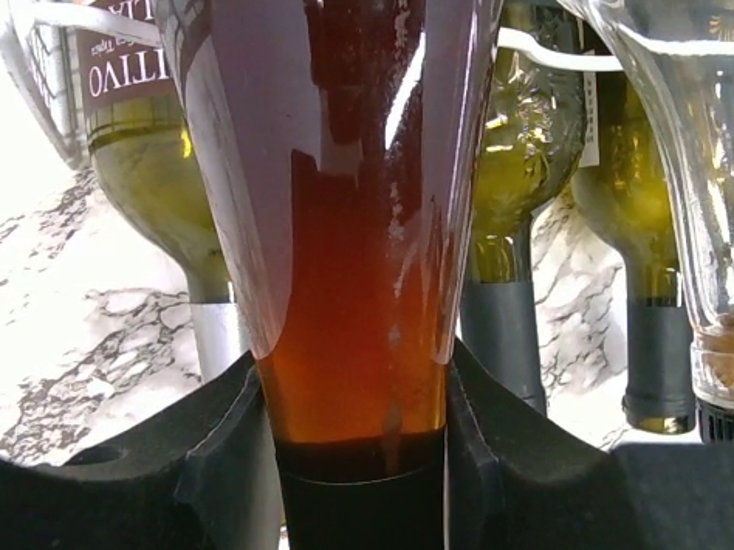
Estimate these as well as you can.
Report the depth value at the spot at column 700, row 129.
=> 0.112 metres.
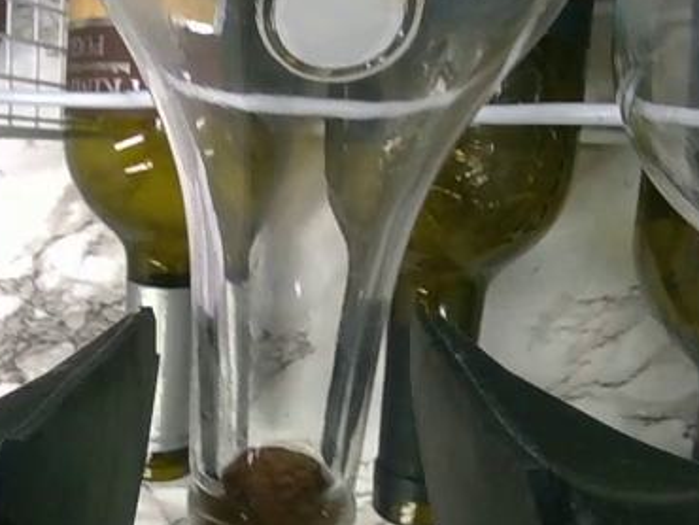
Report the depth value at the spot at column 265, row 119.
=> 0.105 metres.
